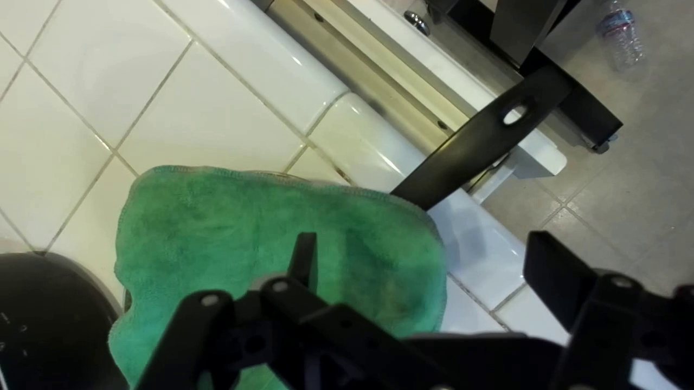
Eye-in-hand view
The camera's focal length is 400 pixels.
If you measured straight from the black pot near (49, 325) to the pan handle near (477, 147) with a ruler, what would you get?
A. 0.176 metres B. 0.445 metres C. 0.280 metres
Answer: C.
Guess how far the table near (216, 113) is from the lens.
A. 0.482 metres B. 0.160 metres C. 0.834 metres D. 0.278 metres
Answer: D.
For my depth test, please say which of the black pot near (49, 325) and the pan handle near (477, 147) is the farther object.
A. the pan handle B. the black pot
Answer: B.
